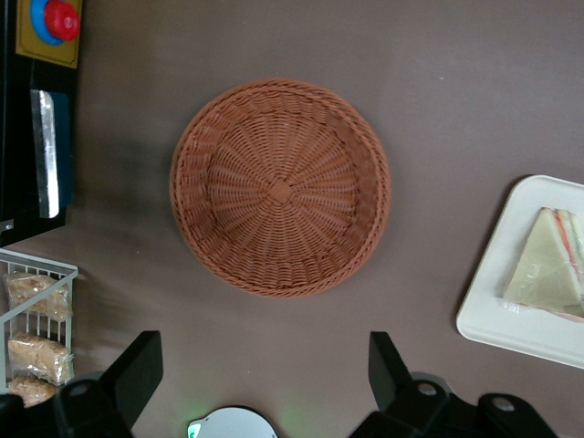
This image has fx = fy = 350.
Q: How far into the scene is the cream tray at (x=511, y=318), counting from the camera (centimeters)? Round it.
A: about 54 centimeters
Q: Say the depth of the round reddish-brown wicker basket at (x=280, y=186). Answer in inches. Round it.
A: about 20 inches
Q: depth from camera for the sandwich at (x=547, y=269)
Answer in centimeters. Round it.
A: about 51 centimeters
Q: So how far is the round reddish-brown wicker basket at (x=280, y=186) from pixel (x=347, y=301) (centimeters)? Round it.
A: about 21 centimeters
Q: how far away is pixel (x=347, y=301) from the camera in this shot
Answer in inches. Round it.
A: about 22 inches
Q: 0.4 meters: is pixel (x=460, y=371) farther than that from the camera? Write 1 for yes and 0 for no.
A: 1
